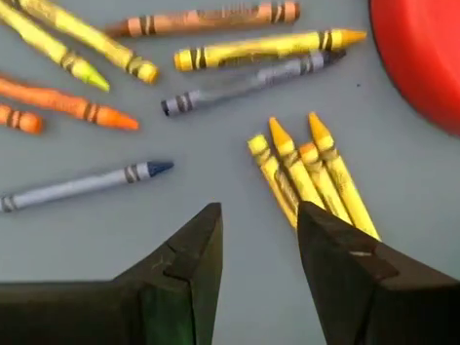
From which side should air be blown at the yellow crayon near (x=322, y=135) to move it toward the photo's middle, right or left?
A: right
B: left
A: right
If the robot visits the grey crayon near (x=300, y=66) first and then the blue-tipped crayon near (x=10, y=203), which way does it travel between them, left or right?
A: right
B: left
B: left
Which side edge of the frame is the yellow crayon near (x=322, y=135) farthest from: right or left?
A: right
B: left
B: left
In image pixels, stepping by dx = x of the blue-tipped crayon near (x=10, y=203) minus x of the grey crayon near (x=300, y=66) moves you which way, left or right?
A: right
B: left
B: left
